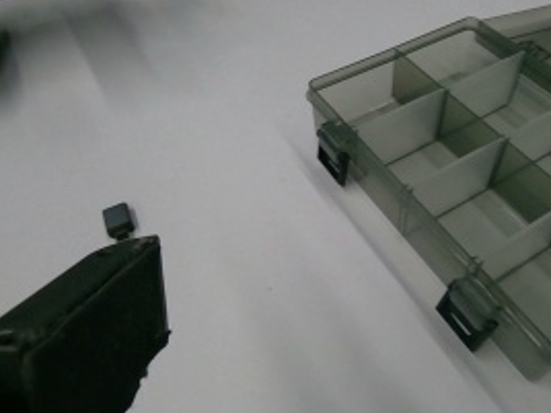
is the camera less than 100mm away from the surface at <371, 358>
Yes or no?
no
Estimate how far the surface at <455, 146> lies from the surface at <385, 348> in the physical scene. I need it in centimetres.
13.2cm
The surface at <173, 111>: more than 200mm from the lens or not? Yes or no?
yes
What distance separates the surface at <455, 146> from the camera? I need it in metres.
0.262m
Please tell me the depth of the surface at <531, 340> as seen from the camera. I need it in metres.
0.160m
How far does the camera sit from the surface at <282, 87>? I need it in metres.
0.337m
